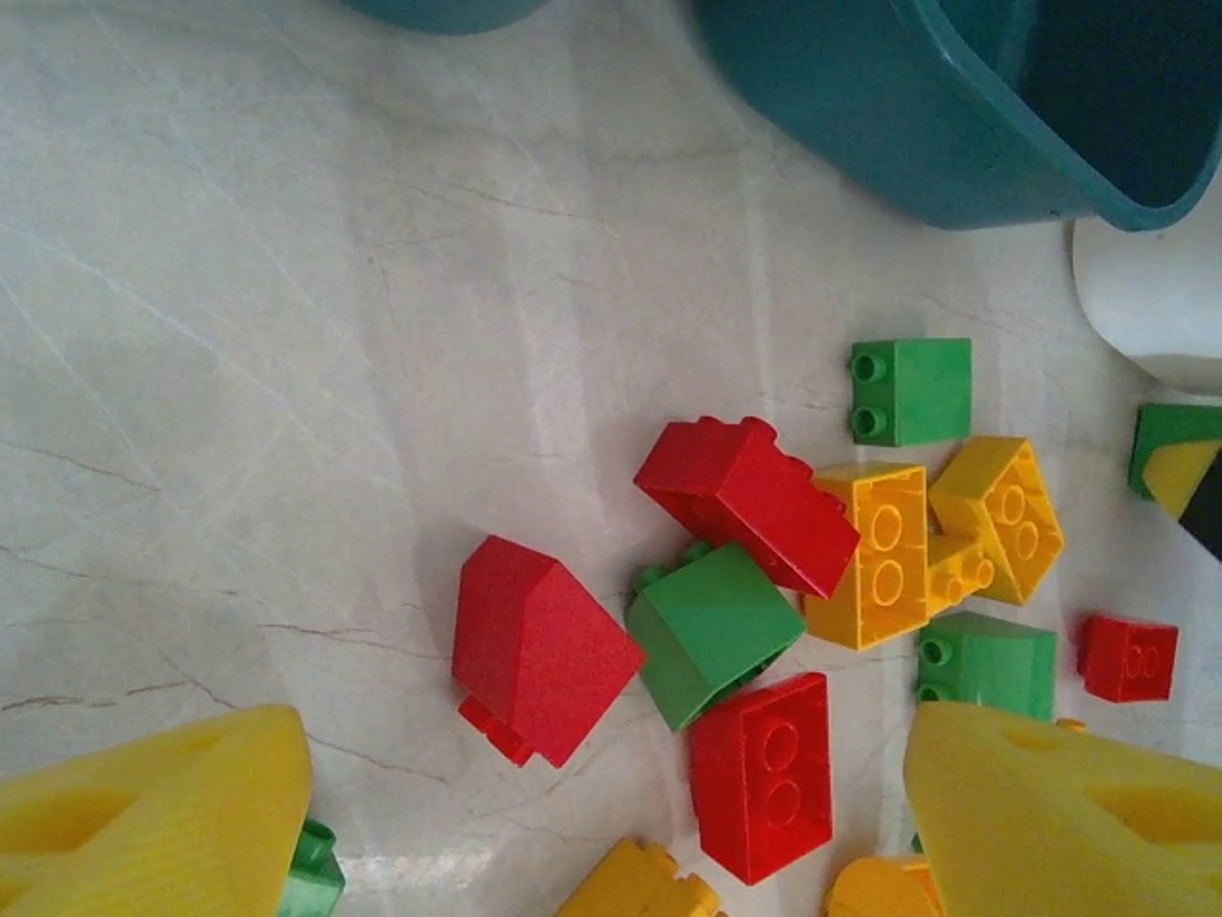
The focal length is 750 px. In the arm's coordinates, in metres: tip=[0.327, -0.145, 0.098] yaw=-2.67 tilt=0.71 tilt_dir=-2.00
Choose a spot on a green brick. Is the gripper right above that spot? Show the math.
Green brick: pixel (709, 625)
Going straight down, the gripper lands at: (392, 617)
Error right in the picture ≈ 0.066 m
Error up in the picture ≈ -0.007 m
Picture right, in the arm's axes = (cos(yaw), sin(yaw)) = (cos(-2.67), sin(-2.67)) = (-0.891, -0.454)
Picture up, in the arm's axes = (-sin(yaw), cos(yaw)) = (0.454, -0.891)
Move = error right × picture right + error up × picture up = 0.066 × (-0.891, -0.454) + (-0.007) × (0.454, -0.891) = (-0.062, -0.024) m
Goal = tip + move = (0.327, -0.145) + (-0.062, -0.024) = (0.265, -0.169) m
Length of the move = √((-0.062)² + (-0.024)²) = 0.066 m
Lined up (within 0.02 m)? 0.066 ≥ 0.02, so no
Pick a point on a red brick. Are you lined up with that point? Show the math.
Red brick: pixel (764, 774)
Going straight down, the gripper lands at: (392, 617)
Error right in the picture ≈ 0.088 m
Error up in the picture ≈ -0.049 m
Picture right, in the arm's axes = (cos(yaw), sin(yaw)) = (cos(-2.67), sin(-2.67)) = (-0.891, -0.454)
Picture up, in the arm's axes = (-sin(yaw), cos(yaw)) = (0.454, -0.891)
Move = error right × picture right + error up × picture up = 0.088 × (-0.891, -0.454) + (-0.049) × (0.454, -0.891) = (-0.101, 0.004) m
Goal = tip + move = (0.327, -0.145) + (-0.101, 0.004) = (0.226, -0.141) m
Length of the move = √((-0.101)² + 0.004²) = 0.101 m
Lined up (within 0.02 m)? 0.101 ≥ 0.02, so no
